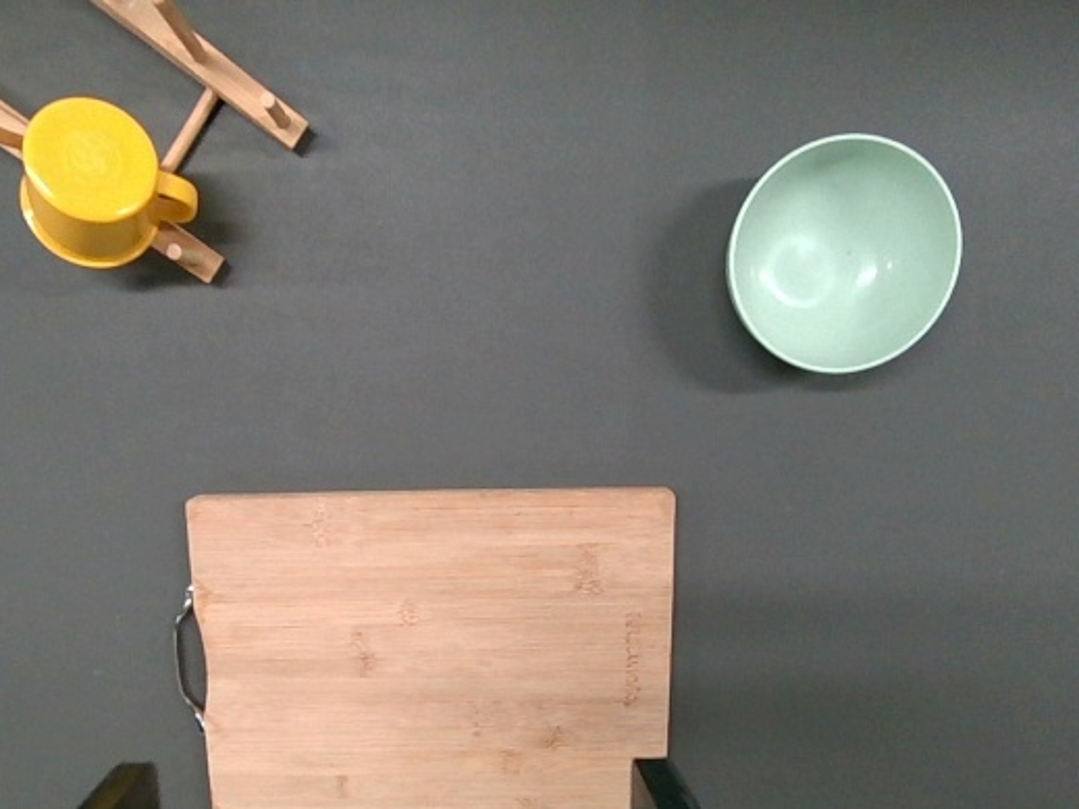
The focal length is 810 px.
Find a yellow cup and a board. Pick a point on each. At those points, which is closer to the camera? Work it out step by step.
Yellow cup: pixel (98, 196), depth ≈ 42.4 cm
Board: pixel (450, 654), depth ≈ 56.3 cm
Comparison: 42.4 < 56.3
Closer to the camera: yellow cup
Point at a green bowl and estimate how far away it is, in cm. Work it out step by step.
Position in the image: (843, 265)
Edges: (845, 136), (845, 371)
Size in pixels = 371 − 136 = 235 px
True size ≈ 13.5 cm
Distance = focal length × true size ÷ size in pixels = 810 × 13.5 ÷ 235 = 46.5 cm
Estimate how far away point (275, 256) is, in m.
0.530
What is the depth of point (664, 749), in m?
0.573
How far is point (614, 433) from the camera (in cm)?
54.4
